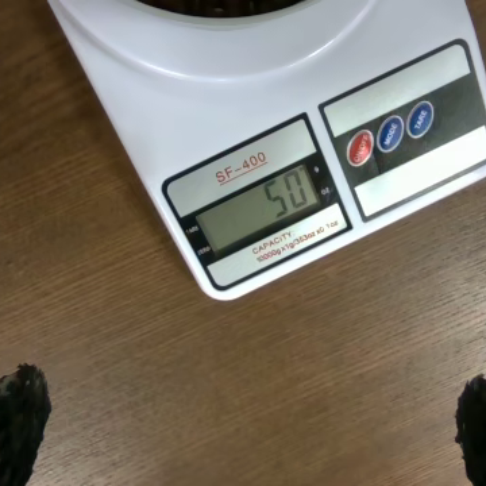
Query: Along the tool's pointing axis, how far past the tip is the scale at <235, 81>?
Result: 11.3 cm
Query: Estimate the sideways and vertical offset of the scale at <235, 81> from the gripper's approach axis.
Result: 1.0 cm to the left, 5.4 cm up
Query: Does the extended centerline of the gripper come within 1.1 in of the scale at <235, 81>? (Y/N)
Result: N
